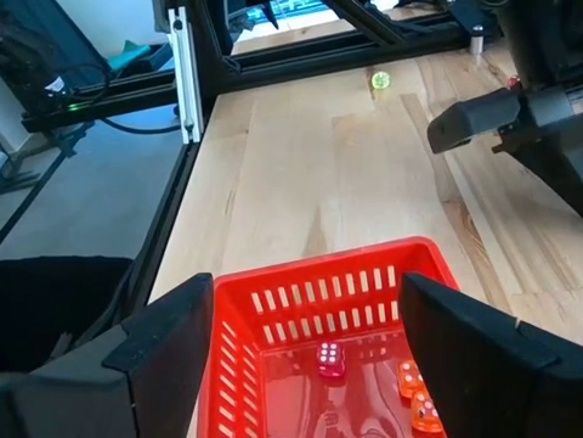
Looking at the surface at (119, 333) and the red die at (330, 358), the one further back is the red die at (330, 358).
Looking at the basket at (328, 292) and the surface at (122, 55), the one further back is the surface at (122, 55).
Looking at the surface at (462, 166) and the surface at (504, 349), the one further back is the surface at (462, 166).
